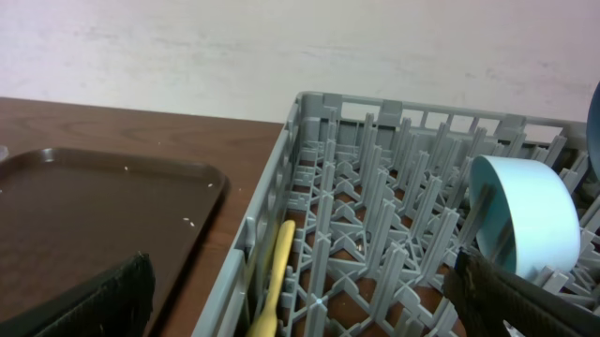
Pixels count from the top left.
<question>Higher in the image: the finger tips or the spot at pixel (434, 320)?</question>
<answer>The finger tips.</answer>
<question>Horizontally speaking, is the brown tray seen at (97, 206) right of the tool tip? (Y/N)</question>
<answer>N.</answer>
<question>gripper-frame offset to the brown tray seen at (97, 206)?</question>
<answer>24.0 centimetres to the left, 12.0 centimetres down, 23.3 centimetres forward.</answer>
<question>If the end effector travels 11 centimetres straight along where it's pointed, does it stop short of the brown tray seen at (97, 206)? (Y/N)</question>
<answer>Y.</answer>
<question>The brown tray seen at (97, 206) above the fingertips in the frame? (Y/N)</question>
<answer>Y.</answer>
